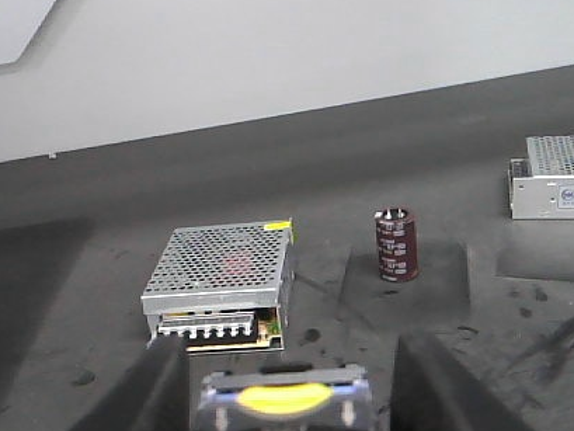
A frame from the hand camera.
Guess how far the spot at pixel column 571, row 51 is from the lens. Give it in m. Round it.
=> 1.01 m
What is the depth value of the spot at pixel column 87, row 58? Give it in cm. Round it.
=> 90 cm
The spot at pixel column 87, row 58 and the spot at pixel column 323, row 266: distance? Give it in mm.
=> 499 mm
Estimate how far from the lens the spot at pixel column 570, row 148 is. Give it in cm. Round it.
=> 63 cm
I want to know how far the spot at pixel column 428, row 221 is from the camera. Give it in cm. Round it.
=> 62 cm
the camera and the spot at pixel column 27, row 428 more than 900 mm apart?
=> Nope
